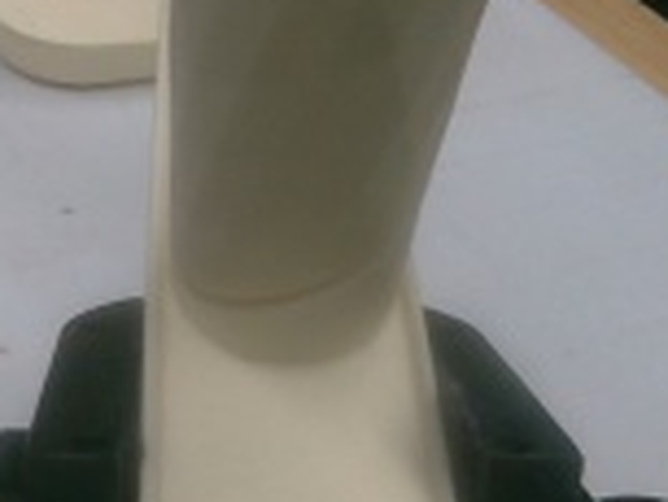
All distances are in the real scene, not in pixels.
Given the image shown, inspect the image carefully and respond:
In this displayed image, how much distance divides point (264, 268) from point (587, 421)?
21.1 centimetres

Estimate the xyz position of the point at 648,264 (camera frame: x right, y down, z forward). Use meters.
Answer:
(0.105, 0.006, 0.346)

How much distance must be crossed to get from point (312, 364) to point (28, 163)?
23.9cm

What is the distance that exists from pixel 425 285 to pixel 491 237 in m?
0.039

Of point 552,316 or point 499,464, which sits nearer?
point 499,464

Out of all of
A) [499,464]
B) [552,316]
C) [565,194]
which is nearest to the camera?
[499,464]

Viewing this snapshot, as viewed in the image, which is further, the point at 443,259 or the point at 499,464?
the point at 443,259

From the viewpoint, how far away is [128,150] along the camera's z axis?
0.324 meters

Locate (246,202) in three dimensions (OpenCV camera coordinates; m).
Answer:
(-0.008, -0.004, 0.085)

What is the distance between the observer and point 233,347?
0.305 feet

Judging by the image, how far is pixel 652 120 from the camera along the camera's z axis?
1.388 feet

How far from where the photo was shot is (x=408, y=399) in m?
0.091

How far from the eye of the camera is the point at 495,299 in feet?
1.027

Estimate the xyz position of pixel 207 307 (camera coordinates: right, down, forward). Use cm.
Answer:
(-1.3, 0.6, 9.5)

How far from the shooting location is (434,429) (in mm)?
89

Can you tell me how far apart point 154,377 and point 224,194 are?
0.75 inches

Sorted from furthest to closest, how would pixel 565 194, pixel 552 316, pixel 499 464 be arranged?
pixel 565 194 > pixel 552 316 > pixel 499 464

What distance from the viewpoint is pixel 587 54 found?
0.454m

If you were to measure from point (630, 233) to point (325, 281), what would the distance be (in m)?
0.284

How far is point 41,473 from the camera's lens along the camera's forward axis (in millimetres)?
75

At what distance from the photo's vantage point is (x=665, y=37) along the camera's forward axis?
0.526 m
